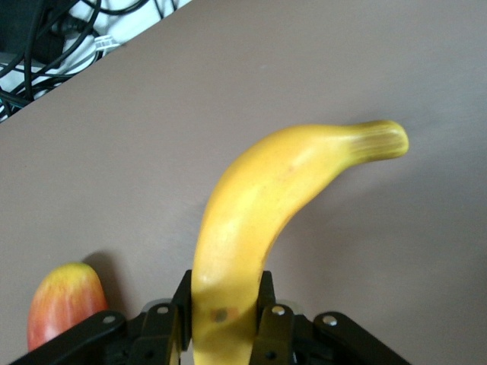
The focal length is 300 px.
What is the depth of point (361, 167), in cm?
23.8
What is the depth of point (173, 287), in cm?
26.6
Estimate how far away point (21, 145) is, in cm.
29.7
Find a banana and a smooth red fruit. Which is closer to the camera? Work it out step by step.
Banana: pixel (283, 171), depth ≈ 13.0 cm
Smooth red fruit: pixel (70, 294), depth ≈ 23.7 cm
Depths: 13.0 < 23.7
Closer to the camera: banana
